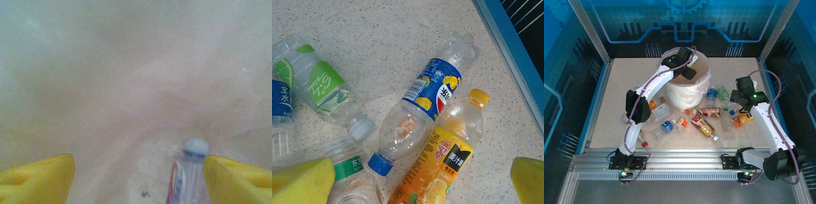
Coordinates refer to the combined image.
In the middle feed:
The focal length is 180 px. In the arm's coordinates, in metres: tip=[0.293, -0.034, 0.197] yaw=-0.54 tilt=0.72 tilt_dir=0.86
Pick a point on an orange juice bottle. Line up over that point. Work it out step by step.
Orange juice bottle: pixel (452, 157)
Spot straight below the gripper: (405, 154)
Gap right in the picture ≈ 0.057 m
Gap up in the picture ≈ -0.004 m
Picture right, in the arm's axes = (cos(yaw), sin(yaw)) = (cos(-0.54), sin(-0.54)) = (0.858, -0.514)
Picture up, in the arm's axes = (-sin(yaw), cos(yaw)) = (0.514, 0.858)
Move = gap right × picture right + gap up × picture up = 0.057 × (0.858, -0.514) + (-0.004) × (0.514, 0.858) = (0.047, -0.033) m
Goal = tip + move = (0.293, -0.034) + (0.047, -0.033) = (0.340, -0.067) m
Length of the move = √(0.047² + (-0.033)²) = 0.057 m
Lined up before moving (within 0.02 m)? 0.057 ≥ 0.02, so no
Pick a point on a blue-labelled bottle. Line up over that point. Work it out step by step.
Blue-labelled bottle: pixel (432, 91)
Spot straight below the gripper: (405, 154)
Gap right in the picture ≈ 0.034 m
Gap up in the picture ≈ 0.080 m
Picture right, in the arm's axes = (cos(yaw), sin(yaw)) = (cos(-0.54), sin(-0.54)) = (0.858, -0.514)
Picture up, in the arm's axes = (-sin(yaw), cos(yaw)) = (0.514, 0.858)
Move = gap right × picture right + gap up × picture up = 0.034 × (0.858, -0.514) + 0.080 × (0.514, 0.858) = (0.070, 0.051) m
Goal = tip + move = (0.293, -0.034) + (0.070, 0.051) = (0.363, 0.017) m
Length of the move = √(0.070² + 0.051²) = 0.087 m
Lined up before moving (within 0.02 m)? 0.087 ≥ 0.02, so no
